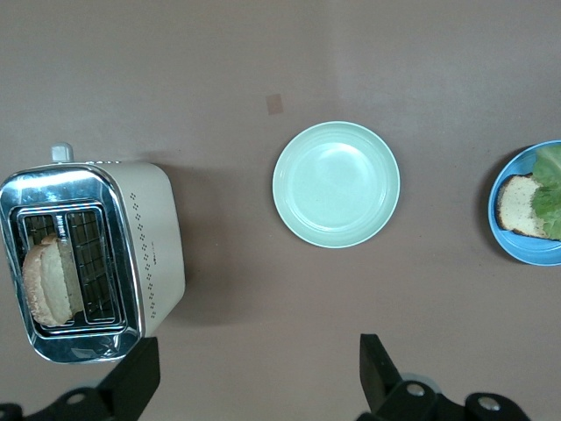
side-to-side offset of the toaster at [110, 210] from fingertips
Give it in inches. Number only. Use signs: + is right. -7.4
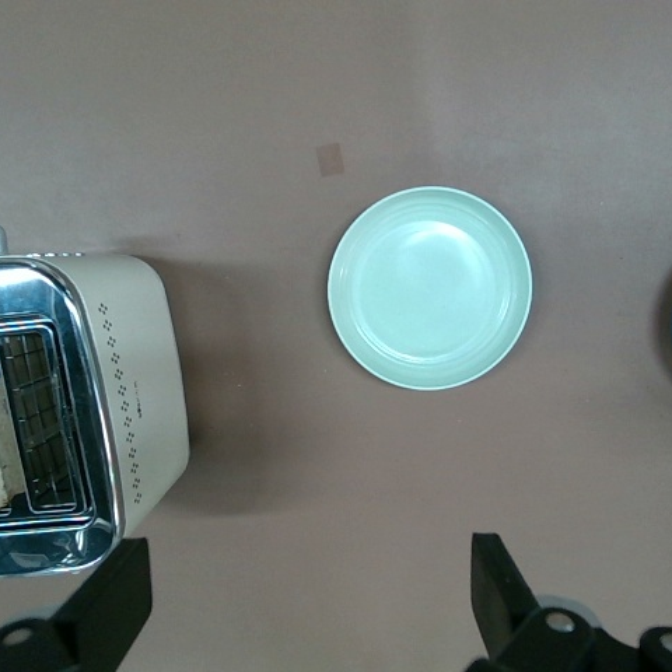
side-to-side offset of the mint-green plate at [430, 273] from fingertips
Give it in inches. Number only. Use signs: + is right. 3.6
